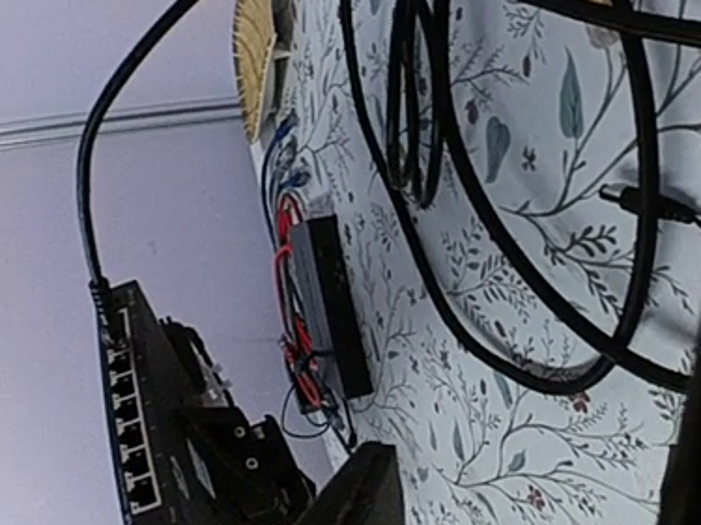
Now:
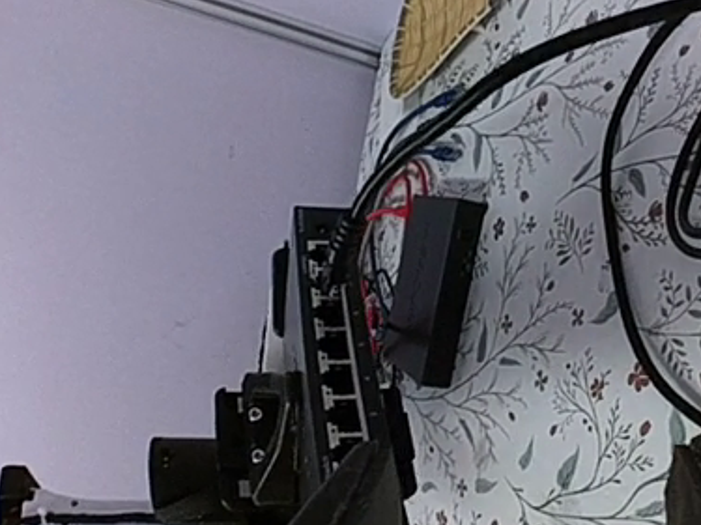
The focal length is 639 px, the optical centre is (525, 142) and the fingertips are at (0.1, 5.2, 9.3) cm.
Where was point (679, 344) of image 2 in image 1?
[473, 299]
